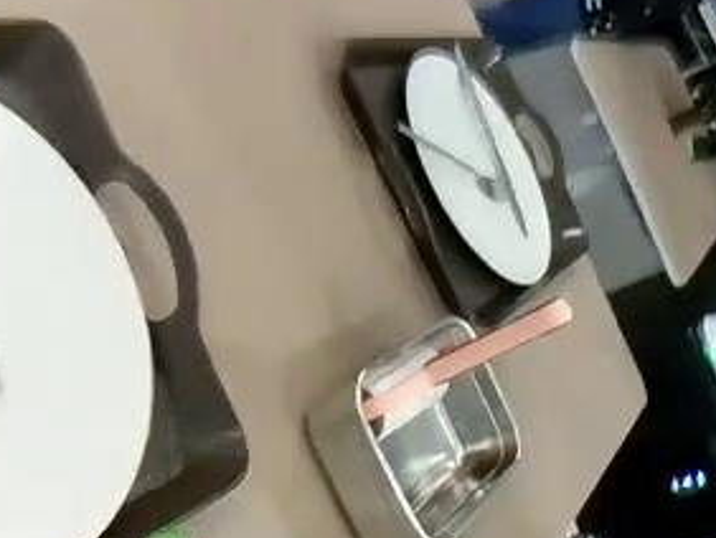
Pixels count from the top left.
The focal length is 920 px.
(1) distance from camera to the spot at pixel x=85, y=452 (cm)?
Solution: Somewhere near 42.8 cm.
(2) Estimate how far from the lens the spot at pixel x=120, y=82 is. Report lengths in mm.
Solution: It's about 574 mm away.
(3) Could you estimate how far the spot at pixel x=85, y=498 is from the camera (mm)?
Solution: Somewhere near 415 mm.
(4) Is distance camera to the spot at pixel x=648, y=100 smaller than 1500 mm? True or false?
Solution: false
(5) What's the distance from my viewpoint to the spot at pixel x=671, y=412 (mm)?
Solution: It's about 2023 mm away.
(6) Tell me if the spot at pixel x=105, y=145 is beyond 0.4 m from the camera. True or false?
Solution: true
